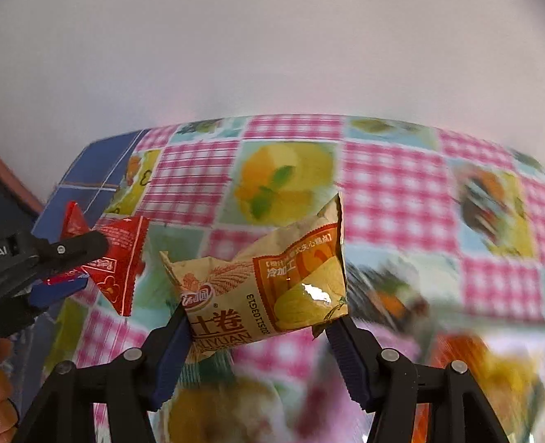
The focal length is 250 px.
* **estimated depth of the spot at pixel [164, 286]:** 0.228m
* **camera range to the tablecloth at [389, 195]:** 0.229m
* **the spot at pixel [381, 47] depth:** 0.210m
